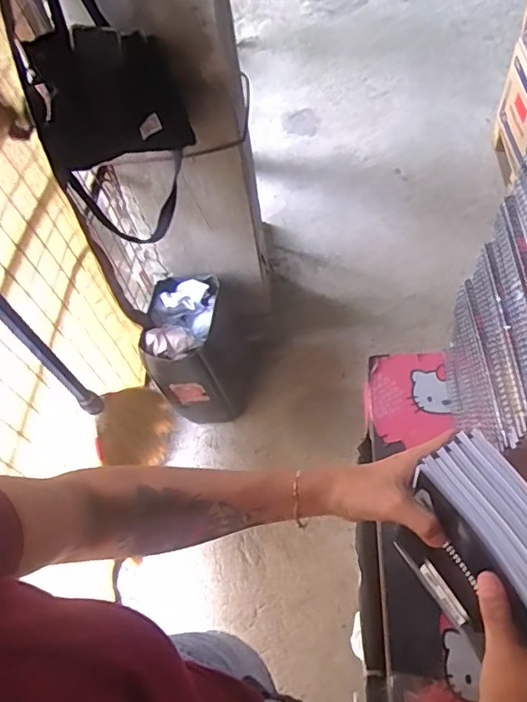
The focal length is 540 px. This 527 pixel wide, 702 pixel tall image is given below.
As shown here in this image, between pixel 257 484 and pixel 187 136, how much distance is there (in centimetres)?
89.7

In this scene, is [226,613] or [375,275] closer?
[226,613]

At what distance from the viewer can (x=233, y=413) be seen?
169.9cm

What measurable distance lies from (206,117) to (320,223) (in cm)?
111.6

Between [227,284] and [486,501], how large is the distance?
4.404ft

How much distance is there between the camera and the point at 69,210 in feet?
3.885

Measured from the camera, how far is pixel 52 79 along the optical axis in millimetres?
1094

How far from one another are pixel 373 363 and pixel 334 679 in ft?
3.234

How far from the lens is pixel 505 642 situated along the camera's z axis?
0.353 metres

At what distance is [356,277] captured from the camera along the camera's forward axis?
2.053 m

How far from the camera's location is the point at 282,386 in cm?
179.2

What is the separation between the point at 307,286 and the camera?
6.655ft

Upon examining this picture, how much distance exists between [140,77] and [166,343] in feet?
2.067

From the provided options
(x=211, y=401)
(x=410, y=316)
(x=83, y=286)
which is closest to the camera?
(x=83, y=286)

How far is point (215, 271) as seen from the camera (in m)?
1.651

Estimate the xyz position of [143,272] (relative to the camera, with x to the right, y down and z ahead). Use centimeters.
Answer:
(-33.0, -22.0, 166.7)

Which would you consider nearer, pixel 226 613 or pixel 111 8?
pixel 111 8

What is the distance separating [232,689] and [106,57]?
106.3 cm

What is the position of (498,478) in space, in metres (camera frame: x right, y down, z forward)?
(0.187, 0.102, 0.399)

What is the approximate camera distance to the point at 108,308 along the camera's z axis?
134.6cm

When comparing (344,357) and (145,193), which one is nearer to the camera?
(145,193)

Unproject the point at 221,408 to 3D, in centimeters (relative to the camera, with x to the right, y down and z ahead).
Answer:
(-11.6, 18.6, 169.7)

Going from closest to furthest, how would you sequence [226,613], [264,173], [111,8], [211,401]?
[111,8] < [226,613] < [211,401] < [264,173]
